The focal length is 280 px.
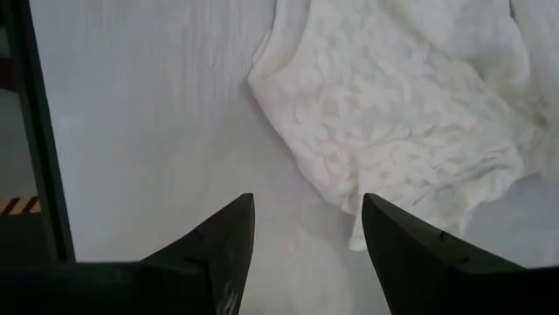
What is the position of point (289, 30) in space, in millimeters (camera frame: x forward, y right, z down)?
(232, 7, -105)

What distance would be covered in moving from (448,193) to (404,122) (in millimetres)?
84

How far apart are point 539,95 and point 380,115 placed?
0.144m

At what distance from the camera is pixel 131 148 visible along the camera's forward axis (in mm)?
232

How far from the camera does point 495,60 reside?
0.801ft

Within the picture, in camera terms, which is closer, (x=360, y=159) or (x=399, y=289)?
(x=399, y=289)

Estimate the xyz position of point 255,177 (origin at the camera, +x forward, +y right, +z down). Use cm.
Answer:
(25.1, -2.2, 1.6)

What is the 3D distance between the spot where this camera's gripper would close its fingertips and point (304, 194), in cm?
15.1

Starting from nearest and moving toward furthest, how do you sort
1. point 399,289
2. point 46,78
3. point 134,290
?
point 134,290, point 399,289, point 46,78

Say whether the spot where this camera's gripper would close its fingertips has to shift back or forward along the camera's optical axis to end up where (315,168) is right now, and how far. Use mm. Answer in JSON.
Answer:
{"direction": "forward", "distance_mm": 143}

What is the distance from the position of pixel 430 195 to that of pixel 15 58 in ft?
1.179

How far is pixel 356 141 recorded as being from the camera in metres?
0.251

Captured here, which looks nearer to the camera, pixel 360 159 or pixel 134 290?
pixel 134 290

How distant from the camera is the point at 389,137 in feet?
0.829

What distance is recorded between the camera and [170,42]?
223 mm

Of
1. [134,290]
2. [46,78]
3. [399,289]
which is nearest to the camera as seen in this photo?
[134,290]

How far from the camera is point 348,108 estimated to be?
0.805 ft

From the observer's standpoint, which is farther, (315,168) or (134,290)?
(315,168)

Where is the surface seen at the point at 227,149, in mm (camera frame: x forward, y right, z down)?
(243, -46, -8)

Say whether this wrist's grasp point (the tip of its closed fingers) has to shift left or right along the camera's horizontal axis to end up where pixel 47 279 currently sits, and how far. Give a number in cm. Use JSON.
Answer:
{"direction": "left", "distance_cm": 4.0}

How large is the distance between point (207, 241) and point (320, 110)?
0.194 metres

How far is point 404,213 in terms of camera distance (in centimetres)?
8.8

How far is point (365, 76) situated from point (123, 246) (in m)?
0.255

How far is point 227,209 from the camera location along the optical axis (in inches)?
3.46

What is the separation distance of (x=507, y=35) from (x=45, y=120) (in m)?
0.387

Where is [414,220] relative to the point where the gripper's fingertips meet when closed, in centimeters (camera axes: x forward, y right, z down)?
(-2.8, 2.8, -0.1)

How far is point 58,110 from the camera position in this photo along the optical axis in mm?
219
